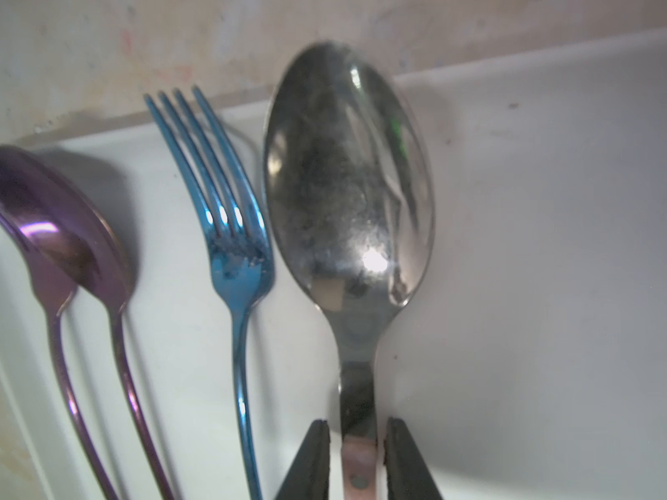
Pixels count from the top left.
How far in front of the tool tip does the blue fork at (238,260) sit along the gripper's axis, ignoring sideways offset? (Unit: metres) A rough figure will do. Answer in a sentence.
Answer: The approach depth from the fingertips to the blue fork at (238,260) is about 0.01 m.
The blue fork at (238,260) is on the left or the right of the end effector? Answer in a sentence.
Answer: Relative to my fingers, the blue fork at (238,260) is on my left.
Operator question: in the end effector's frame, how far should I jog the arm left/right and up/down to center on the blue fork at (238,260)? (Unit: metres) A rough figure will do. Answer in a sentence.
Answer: The in-plane displacement from the gripper axis to the blue fork at (238,260) amounts to 0.04 m left and 0.05 m up.
